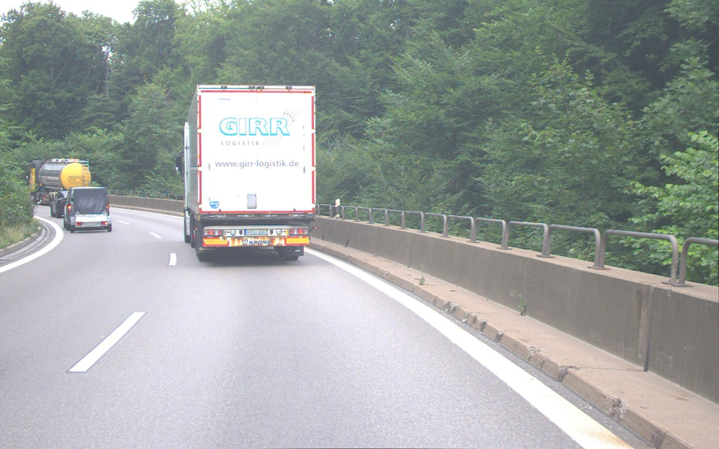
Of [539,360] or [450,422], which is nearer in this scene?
[450,422]

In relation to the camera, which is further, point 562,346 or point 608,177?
point 608,177

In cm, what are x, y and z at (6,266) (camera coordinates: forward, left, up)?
(2752, 751, -100)

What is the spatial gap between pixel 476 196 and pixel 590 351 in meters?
55.6

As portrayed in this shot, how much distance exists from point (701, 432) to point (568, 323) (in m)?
6.04

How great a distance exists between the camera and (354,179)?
225ft

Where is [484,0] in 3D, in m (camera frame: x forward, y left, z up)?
(58.51, -5.81, 9.97)

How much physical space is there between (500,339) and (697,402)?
182 inches

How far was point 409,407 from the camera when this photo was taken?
9.27 meters

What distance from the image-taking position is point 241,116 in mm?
26858

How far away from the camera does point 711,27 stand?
35.7 meters

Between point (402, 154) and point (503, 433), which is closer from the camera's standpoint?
point (503, 433)

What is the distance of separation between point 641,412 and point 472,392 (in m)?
1.83

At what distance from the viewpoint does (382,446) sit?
7.83 meters

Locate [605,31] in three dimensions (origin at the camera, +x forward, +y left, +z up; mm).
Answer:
(38816, -7526, 5677)

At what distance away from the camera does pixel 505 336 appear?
44.5 ft

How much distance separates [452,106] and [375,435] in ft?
171

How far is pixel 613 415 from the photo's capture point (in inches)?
348

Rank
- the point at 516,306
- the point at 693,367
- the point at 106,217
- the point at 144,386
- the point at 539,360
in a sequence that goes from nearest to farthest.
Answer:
the point at 693,367, the point at 144,386, the point at 539,360, the point at 516,306, the point at 106,217

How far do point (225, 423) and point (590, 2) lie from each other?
3177cm

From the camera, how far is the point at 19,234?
131 ft

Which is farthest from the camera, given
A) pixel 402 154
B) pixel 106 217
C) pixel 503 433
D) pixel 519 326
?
pixel 402 154

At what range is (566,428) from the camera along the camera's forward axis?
27.7 ft
